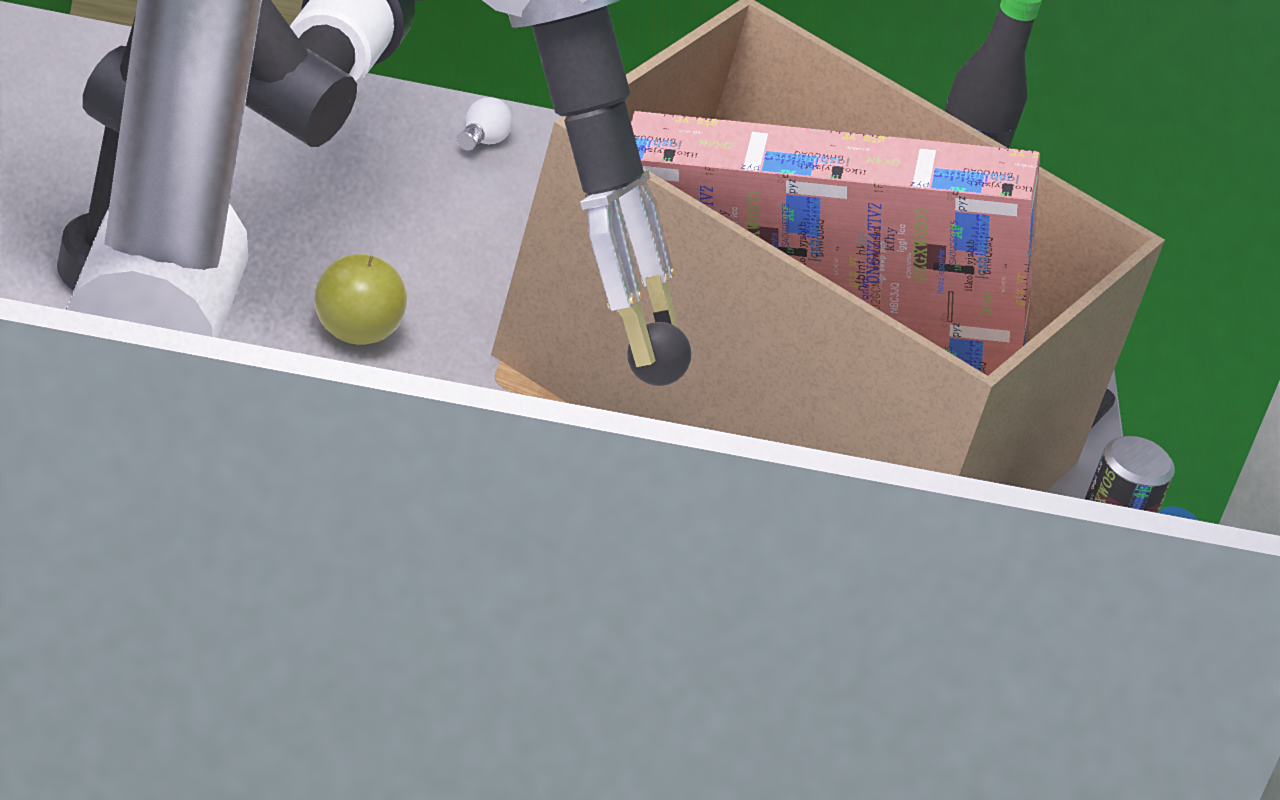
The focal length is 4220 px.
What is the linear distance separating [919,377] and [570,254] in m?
0.295

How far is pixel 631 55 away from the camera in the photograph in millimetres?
4824

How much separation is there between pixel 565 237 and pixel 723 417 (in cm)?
17.5

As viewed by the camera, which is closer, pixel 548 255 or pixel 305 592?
pixel 305 592

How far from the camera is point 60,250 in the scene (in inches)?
122.85

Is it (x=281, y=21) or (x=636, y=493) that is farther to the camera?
(x=281, y=21)

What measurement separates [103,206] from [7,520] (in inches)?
18.72

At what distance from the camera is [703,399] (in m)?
3.075

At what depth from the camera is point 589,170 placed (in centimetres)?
276.8

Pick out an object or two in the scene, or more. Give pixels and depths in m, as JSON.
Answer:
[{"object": "ball", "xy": [666, 355], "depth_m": 2.793}]

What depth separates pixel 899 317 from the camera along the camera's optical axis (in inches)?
121.42

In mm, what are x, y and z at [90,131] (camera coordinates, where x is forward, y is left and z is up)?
(3276, 426, 208)

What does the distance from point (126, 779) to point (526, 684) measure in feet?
0.920

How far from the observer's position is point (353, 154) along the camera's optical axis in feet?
10.934

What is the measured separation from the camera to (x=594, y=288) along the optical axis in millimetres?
3089

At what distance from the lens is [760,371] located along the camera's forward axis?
3.033 meters

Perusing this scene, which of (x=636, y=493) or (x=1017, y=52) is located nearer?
(x=636, y=493)

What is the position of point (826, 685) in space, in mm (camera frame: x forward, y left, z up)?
(2743, -121, -185)
